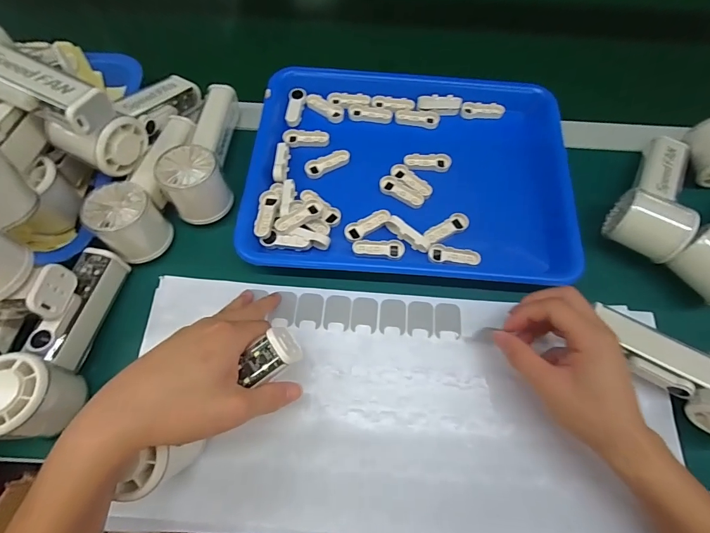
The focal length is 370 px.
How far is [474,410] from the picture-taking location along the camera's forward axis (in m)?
0.319

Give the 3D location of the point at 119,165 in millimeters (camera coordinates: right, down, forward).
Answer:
(-220, -95, 353)

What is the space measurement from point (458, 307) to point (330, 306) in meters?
0.123

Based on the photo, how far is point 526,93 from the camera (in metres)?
0.411

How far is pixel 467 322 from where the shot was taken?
344 mm

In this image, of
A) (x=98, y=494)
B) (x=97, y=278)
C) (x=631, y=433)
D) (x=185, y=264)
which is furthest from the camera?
(x=185, y=264)

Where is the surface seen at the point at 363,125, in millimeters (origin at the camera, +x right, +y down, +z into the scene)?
(11, -167, 434)

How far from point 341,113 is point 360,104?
27 millimetres

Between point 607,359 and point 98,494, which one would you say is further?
point 607,359

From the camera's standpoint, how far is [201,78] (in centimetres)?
101.7

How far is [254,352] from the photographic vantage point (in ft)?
0.875

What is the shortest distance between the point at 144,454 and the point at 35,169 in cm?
26.9

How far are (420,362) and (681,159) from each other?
13.94 inches

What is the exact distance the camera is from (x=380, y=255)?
1.212 ft

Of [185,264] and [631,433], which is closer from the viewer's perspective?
[631,433]

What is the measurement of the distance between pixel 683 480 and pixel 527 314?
144 mm

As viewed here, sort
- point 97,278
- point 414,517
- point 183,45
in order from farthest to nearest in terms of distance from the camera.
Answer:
1. point 183,45
2. point 97,278
3. point 414,517

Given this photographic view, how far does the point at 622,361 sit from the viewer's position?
264 millimetres

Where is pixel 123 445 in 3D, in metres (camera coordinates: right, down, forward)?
(-0.127, 0.098, 0.209)

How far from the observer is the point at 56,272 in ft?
0.989

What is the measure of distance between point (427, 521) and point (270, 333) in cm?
19.9

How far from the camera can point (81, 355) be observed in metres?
0.326

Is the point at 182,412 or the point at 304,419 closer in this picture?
the point at 182,412
